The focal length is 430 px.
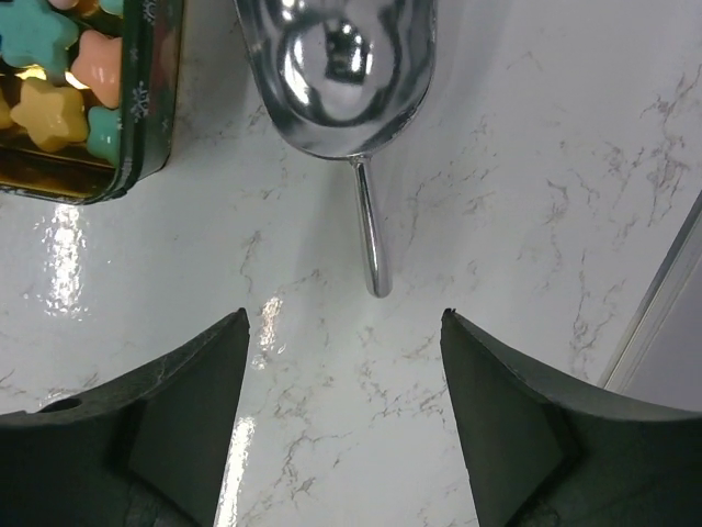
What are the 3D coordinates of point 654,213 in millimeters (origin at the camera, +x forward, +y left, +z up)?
(207, -149, 25)

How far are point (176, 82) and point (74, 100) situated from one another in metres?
0.034

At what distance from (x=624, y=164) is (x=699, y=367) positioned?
0.145 m

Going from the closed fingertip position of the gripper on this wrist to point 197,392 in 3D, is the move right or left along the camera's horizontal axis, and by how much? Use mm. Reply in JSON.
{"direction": "left", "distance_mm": 33}

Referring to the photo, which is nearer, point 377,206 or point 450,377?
point 450,377

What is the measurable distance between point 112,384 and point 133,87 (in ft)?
0.256

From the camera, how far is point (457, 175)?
0.613 ft

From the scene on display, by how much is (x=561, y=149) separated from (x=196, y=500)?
0.190 meters

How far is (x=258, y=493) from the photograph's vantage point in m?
0.238

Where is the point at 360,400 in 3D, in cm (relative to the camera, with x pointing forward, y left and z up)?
(22.4, -0.6, -7.1)

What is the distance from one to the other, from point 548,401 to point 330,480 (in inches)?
7.81

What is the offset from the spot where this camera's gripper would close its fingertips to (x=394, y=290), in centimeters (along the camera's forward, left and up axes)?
(5.5, -2.3, 0.9)

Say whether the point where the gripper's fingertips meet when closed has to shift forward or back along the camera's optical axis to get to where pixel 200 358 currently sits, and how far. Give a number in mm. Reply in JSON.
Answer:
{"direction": "back", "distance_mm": 48}

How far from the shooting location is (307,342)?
207mm

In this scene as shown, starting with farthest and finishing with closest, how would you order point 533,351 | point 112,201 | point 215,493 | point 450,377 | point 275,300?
1. point 533,351
2. point 275,300
3. point 112,201
4. point 450,377
5. point 215,493

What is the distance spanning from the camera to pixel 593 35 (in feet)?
0.568

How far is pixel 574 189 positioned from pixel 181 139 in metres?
0.173

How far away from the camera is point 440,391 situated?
22.8 centimetres

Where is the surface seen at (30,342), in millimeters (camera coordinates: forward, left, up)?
(189, 142, -34)

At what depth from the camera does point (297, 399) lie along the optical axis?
21.8cm

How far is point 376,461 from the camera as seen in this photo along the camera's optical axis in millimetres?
241

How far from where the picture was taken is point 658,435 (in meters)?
0.045

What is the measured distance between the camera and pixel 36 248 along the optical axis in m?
0.175

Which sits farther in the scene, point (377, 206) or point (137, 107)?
point (377, 206)

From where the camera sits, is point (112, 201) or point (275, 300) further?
point (275, 300)

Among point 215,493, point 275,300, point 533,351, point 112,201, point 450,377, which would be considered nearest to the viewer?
point 215,493

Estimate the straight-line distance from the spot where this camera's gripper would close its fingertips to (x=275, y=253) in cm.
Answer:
5.6
